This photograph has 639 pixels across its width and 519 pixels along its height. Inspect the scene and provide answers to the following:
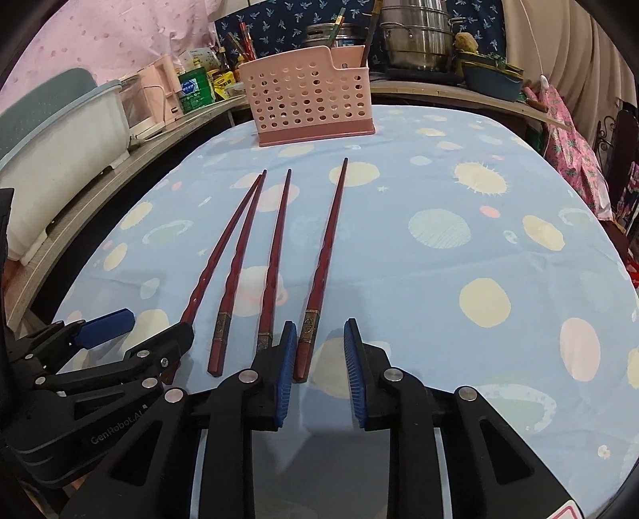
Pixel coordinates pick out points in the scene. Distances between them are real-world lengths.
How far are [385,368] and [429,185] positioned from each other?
0.19 metres

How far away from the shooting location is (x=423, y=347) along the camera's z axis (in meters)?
0.12

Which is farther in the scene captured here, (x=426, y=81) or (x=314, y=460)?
(x=426, y=81)

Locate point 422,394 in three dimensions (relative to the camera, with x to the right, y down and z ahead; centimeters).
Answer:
(3.2, 3.9, 6.6)

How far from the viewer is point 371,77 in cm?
73.0

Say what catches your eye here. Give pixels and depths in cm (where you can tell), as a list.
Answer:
- blue basin (493, 81)
- chopsticks (276, 254): 17.6 cm

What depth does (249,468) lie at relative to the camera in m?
0.04

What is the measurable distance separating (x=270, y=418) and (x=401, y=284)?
109 mm

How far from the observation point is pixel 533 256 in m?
0.14

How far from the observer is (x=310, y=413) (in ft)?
0.34

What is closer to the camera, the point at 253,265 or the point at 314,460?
the point at 314,460

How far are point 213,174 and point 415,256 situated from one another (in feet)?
0.98

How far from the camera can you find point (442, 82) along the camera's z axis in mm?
602

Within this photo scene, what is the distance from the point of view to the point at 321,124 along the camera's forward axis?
321 millimetres

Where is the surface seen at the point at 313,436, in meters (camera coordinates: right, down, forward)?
(-0.004, 0.078, 0.095)

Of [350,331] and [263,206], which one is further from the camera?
[263,206]

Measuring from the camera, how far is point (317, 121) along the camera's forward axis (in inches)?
12.52

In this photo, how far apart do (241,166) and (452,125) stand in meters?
0.36
